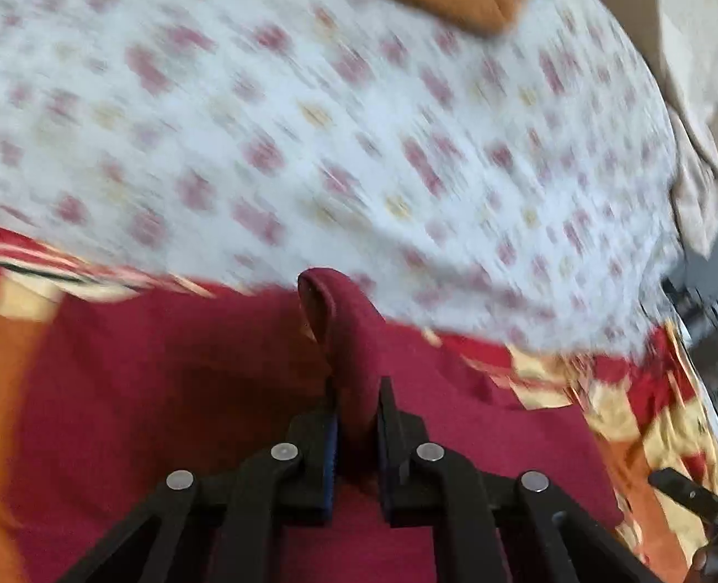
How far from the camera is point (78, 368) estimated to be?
0.487 ft

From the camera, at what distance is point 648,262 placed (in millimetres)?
472

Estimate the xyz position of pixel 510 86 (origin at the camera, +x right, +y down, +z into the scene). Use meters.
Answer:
(0.164, -0.225, 0.294)

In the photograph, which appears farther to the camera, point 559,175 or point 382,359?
point 559,175

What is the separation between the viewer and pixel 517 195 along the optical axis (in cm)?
34.4

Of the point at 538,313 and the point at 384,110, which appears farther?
the point at 538,313

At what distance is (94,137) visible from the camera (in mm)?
188

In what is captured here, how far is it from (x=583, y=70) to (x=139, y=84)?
483 millimetres

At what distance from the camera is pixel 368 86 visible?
266 millimetres

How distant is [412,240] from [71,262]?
0.994 feet

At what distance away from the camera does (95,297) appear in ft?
0.669

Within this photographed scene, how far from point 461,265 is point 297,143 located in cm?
18.4

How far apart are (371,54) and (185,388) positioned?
0.306 meters

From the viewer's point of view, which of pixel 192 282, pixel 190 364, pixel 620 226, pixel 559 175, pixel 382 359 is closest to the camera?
pixel 382 359

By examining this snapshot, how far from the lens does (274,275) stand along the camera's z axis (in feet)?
0.912

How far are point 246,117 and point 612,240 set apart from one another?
53.5cm

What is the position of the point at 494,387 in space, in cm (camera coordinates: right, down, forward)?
(13.5, 9.6, 31.1)

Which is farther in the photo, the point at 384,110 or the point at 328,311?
the point at 384,110

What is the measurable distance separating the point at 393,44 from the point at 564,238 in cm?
31.4

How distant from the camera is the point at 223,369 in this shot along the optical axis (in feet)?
0.643

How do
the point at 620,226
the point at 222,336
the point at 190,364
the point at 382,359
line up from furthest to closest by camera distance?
the point at 620,226 > the point at 222,336 > the point at 190,364 > the point at 382,359

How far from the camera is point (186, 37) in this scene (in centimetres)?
19.4

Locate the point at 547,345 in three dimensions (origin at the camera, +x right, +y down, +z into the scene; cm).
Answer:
(27.6, 7.8, 43.7)
